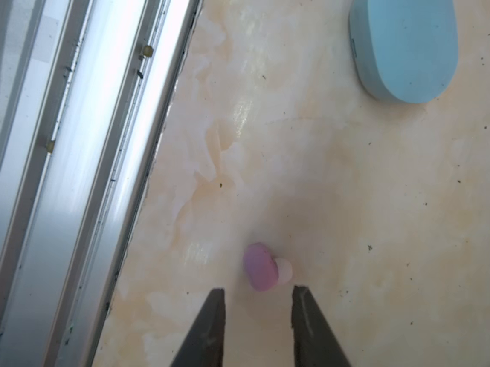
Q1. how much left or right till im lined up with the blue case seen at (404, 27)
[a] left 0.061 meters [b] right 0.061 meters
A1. [b]

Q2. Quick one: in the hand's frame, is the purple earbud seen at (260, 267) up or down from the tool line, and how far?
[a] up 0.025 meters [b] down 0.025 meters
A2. [b]

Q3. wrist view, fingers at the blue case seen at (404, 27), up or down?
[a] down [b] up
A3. [b]

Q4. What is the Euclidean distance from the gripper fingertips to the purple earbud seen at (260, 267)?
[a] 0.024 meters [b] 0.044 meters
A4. [b]

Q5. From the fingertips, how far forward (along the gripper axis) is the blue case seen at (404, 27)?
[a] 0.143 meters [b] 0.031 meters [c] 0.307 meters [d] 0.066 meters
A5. [d]

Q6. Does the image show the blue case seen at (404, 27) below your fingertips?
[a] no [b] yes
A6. [a]

